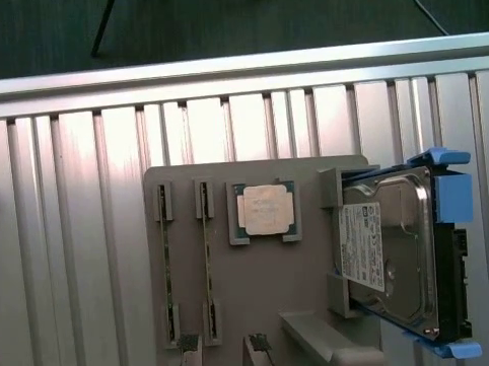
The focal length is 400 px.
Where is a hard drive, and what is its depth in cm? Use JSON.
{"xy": [403, 263], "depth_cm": 24.5}
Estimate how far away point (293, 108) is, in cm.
37.2
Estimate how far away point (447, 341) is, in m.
0.22
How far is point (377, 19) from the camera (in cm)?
120.8
